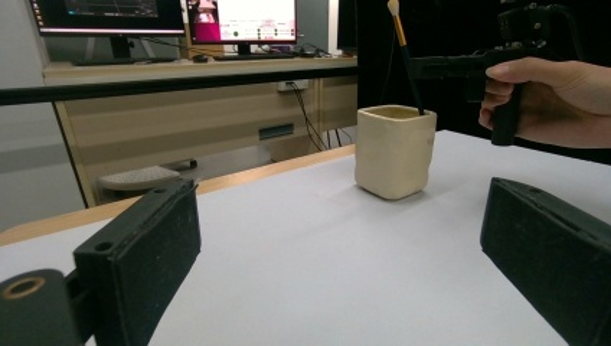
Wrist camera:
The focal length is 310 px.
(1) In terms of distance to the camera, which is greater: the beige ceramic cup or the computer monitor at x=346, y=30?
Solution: computer monitor
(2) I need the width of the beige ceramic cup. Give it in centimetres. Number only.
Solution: 9.5
